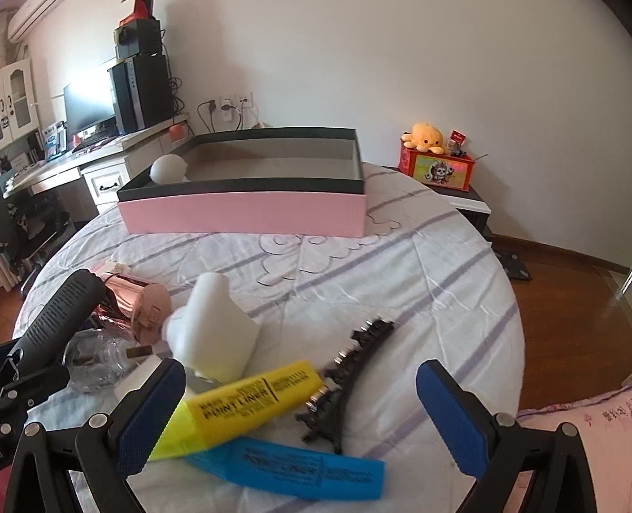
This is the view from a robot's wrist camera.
How far back from the yellow highlighter at <250, 399> is the rose-gold cylinder at <134, 304> along the optical axis?
30 millimetres farther.
For the log: distance between the white plastic bottle at <214, 335> and the nightstand at <470, 197>?
Estimated: 1280 millimetres.
I need to know which is nearer the camera, the black hair clip at <348, 367> or the nightstand at <470, 197>.
The black hair clip is closer.
Of the blue highlighter at <295, 465> and point <502, 242>, which lies nearer to the camera?
The nearer one is the blue highlighter at <295, 465>.
